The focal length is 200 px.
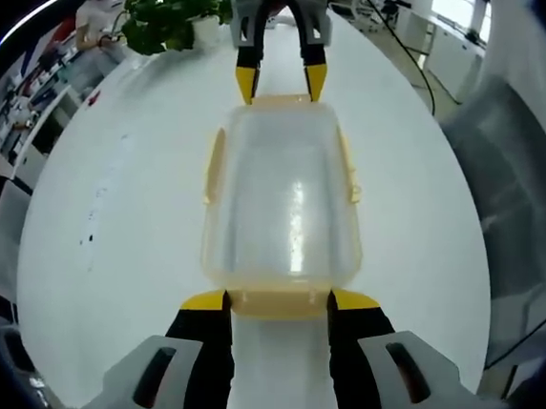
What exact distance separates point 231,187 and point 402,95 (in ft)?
1.184

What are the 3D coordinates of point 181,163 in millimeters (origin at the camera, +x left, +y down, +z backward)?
(127, -56, -259)

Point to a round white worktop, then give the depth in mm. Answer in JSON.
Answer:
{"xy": [131, 206], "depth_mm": 237}

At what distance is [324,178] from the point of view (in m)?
0.215

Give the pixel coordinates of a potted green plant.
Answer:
[171, 17]

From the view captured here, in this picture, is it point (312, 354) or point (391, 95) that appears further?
point (391, 95)

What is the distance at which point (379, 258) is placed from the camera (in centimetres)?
18.3

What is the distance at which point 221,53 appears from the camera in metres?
0.425

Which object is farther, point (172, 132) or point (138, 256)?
point (172, 132)

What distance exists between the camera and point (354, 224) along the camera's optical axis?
19.4 centimetres

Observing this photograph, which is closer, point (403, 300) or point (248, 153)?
point (403, 300)

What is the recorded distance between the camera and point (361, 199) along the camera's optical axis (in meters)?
0.211

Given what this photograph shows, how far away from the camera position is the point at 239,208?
0.209m

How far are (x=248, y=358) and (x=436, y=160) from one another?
0.351m

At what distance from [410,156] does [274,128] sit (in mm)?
196

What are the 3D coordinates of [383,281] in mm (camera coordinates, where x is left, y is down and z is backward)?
(-110, 79, -172)

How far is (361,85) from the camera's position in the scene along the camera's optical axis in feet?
1.014

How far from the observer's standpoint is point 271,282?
17.3cm

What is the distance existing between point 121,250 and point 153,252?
5.9 centimetres
